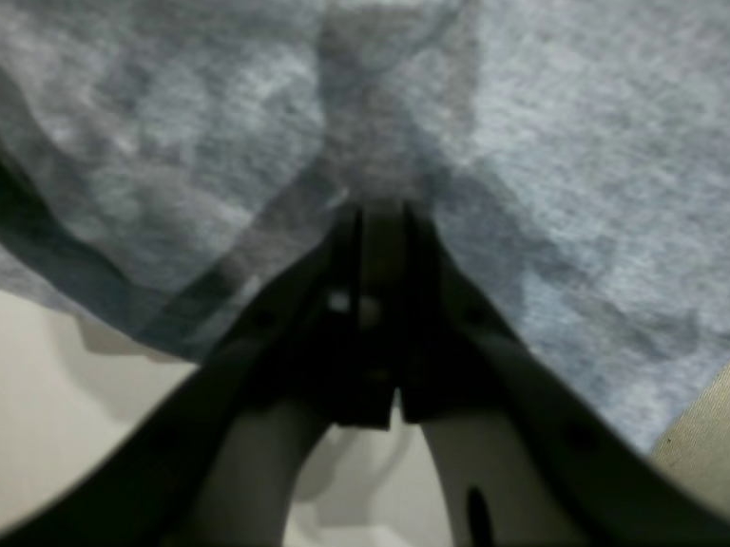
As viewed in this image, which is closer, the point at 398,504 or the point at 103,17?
the point at 103,17

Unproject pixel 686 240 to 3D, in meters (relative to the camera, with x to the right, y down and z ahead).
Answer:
(0.083, -0.008, 0.131)

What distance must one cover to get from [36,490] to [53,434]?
2.9cm

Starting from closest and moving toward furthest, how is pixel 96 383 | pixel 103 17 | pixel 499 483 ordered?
pixel 499 483
pixel 103 17
pixel 96 383

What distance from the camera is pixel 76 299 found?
12.6cm

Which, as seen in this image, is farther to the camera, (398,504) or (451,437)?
(398,504)

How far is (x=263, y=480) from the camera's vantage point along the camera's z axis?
0.08 m

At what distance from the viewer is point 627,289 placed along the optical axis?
0.456 feet

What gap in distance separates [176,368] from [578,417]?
119mm

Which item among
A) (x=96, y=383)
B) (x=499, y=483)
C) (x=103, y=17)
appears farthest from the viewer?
(x=96, y=383)

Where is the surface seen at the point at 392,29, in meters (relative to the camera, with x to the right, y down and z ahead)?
(0.006, -0.051, 0.109)

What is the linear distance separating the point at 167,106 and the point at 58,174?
0.03 metres

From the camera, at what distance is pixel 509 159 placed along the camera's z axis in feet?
0.40

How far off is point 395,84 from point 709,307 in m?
0.10

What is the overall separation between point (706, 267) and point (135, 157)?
0.483 feet

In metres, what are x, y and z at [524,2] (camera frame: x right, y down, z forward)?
(0.033, -0.056, 0.107)

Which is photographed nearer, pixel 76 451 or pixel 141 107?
pixel 141 107

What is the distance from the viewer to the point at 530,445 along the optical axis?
0.204ft

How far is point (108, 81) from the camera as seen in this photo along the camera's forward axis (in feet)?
0.38

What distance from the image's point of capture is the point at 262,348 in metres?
0.08

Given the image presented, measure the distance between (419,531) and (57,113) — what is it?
17.2 cm

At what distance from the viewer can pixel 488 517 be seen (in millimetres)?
76

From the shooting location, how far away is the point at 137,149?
0.12 metres
